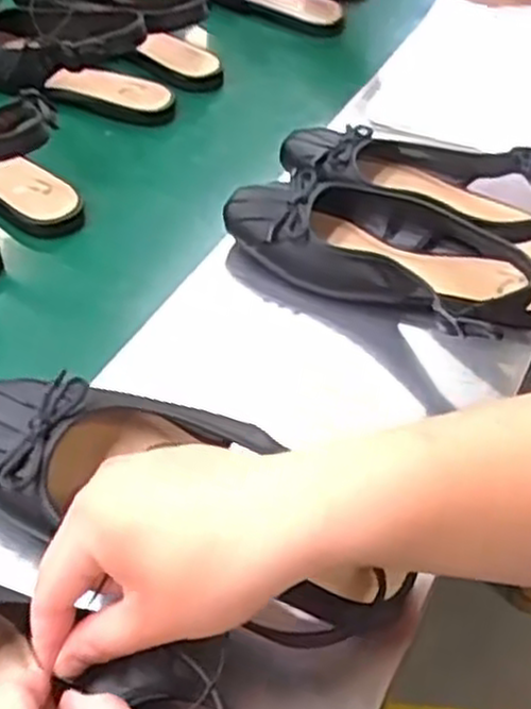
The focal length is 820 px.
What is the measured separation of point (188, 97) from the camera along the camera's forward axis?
83.4 centimetres

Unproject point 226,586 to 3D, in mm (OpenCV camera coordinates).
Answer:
(-16, 97, 335)

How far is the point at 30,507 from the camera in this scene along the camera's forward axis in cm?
41.1

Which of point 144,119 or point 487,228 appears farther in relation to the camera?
point 144,119

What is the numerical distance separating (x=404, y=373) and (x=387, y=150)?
198 millimetres

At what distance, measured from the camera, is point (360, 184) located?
24.34 inches

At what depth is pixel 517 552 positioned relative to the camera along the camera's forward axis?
358mm

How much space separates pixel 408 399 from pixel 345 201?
0.15 m

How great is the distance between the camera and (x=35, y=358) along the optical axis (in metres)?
0.59

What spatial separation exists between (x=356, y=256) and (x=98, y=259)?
0.22 meters

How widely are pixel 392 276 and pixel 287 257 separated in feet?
0.25

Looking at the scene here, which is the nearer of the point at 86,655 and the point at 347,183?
the point at 86,655

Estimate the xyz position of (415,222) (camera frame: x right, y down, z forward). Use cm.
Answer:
(11.1, -9.6, 61.0)

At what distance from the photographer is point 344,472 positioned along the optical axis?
1.123ft

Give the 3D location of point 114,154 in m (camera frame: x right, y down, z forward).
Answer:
(-0.137, -0.179, 0.776)

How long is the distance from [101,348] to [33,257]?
0.339ft

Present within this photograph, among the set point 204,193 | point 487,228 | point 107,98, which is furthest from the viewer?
point 107,98

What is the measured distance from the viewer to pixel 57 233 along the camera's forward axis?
2.209 feet

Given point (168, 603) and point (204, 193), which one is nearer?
point (168, 603)

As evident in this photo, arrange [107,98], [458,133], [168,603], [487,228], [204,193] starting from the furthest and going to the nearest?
[458,133] > [107,98] > [204,193] > [487,228] > [168,603]

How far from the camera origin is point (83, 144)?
0.78 metres

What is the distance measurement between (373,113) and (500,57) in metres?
0.19

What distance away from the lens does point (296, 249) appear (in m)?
0.58
